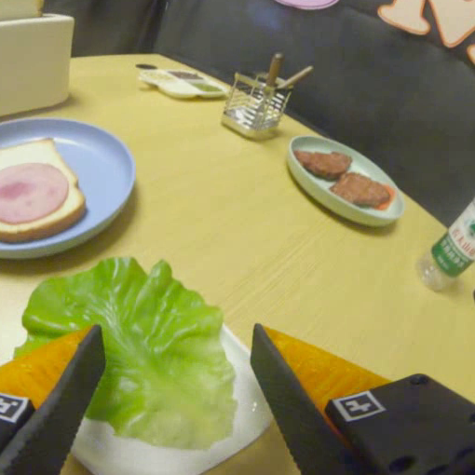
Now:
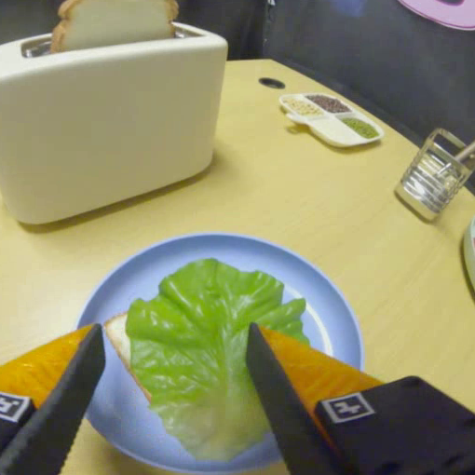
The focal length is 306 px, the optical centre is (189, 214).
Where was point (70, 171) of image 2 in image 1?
out of view
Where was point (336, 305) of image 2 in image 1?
[120, 155]
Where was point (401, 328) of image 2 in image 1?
[201, 193]
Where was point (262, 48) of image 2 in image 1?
[154, 47]
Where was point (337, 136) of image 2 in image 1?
[179, 90]
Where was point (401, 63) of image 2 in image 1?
[266, 46]
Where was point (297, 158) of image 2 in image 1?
[142, 104]
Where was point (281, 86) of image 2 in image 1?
[153, 68]
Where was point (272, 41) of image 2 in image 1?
[162, 40]
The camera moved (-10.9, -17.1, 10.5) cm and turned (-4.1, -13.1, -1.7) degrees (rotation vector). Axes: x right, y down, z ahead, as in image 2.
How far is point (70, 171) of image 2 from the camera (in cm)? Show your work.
In image 1: out of view, so can't triangulate
Depth by eye ≈ 22.8 cm
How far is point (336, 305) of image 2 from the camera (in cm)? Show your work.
In image 1: (120, 155)
Lens distortion: too large to triangulate
Depth by eye ≈ 20.3 cm
